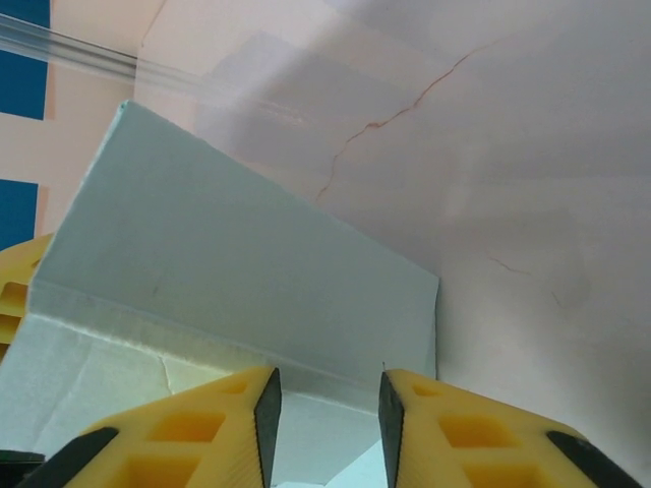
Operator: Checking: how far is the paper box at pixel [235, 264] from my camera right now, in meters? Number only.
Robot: 0.095
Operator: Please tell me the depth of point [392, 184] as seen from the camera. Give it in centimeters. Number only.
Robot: 15.0
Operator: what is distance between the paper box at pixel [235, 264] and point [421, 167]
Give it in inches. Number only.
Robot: 3.0
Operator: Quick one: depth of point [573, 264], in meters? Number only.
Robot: 0.096
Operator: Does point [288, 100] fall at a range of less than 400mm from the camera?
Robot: Yes.
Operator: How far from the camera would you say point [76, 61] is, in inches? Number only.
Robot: 26.9
